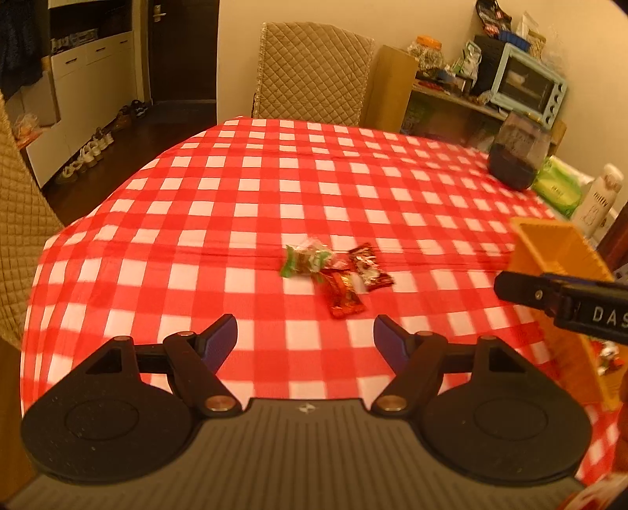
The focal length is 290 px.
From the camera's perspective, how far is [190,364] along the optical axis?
7.7 centimetres

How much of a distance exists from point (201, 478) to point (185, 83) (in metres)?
3.156

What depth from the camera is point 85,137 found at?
167.5 centimetres

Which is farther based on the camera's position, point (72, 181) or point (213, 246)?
point (72, 181)

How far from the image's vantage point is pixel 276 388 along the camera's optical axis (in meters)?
0.203

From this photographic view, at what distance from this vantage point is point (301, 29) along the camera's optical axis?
84.9 cm

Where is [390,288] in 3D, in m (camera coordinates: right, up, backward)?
(0.085, -0.041, -0.284)

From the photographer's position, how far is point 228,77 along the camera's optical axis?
1141 mm

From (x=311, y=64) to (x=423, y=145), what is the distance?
634 mm

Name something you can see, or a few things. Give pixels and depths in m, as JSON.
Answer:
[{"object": "orange tray", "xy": [557, 250], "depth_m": 0.345}]

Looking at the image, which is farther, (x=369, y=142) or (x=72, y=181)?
(x=72, y=181)

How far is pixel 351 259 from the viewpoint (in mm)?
296

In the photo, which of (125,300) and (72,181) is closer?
(125,300)

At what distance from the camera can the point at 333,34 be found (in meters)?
0.873

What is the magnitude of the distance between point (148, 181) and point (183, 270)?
0.183 meters

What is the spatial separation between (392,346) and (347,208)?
27.4 cm

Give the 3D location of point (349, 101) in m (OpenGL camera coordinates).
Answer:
(0.171, 0.574, -1.043)

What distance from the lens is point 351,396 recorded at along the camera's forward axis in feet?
0.672
